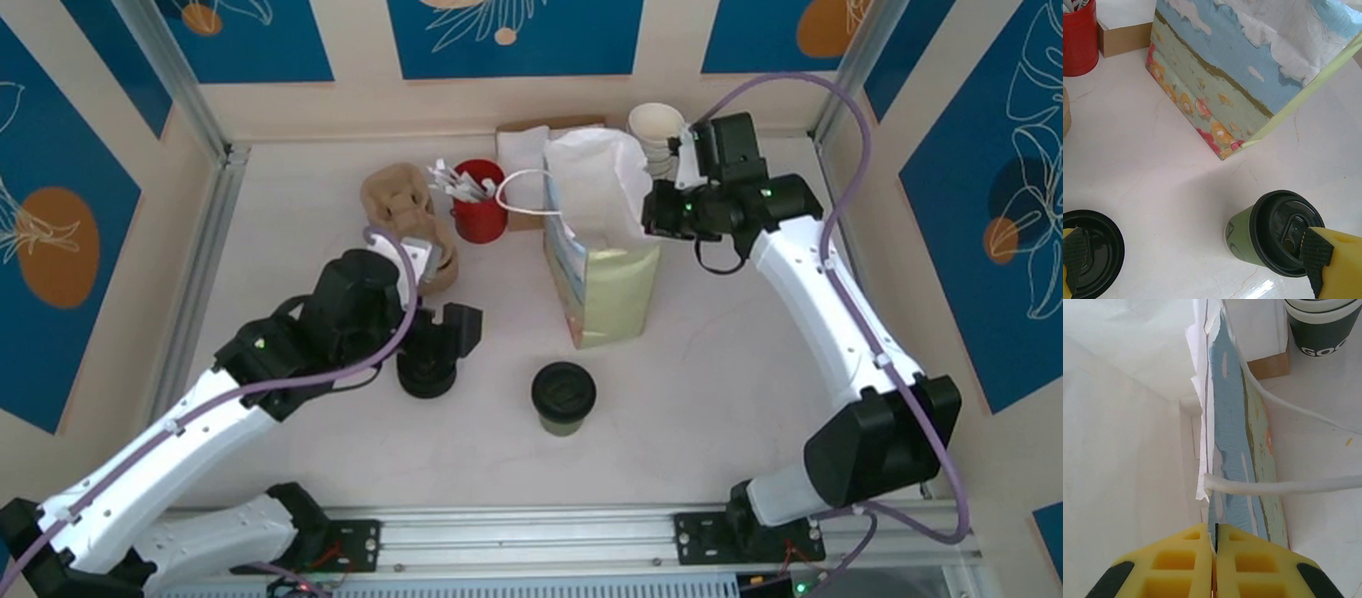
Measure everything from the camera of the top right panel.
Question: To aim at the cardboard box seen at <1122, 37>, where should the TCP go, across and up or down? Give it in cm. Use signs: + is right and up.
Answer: [-10.9, 6.4]

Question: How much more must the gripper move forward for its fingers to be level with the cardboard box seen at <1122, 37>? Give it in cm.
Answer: 35.8

